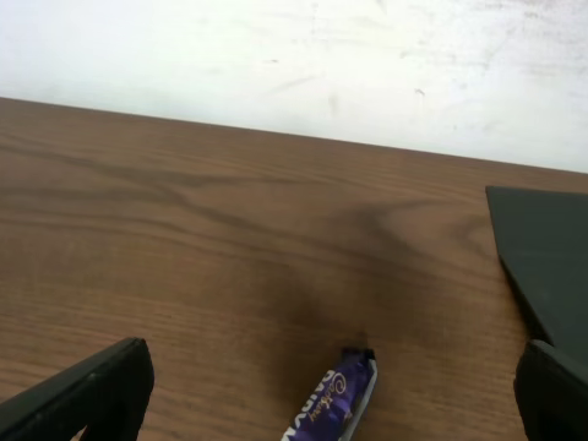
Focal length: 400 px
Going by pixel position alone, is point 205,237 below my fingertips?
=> no
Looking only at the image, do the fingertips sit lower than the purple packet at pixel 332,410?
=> no
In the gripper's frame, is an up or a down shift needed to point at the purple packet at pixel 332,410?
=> down
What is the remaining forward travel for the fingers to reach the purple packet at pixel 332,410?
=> 9.6 centimeters
